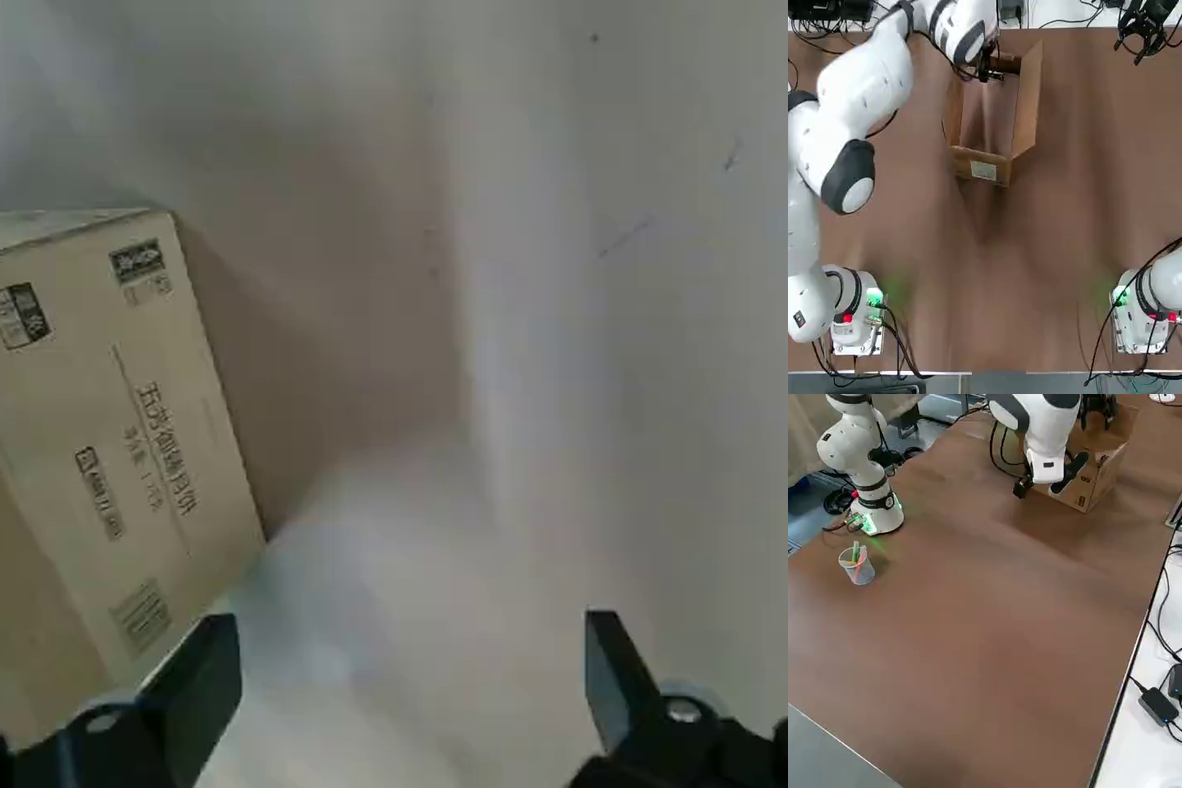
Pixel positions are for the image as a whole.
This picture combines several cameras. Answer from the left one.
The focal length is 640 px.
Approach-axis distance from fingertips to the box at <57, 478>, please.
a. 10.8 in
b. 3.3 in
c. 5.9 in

a.

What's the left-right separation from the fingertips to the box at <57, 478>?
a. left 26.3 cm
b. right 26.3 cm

a.

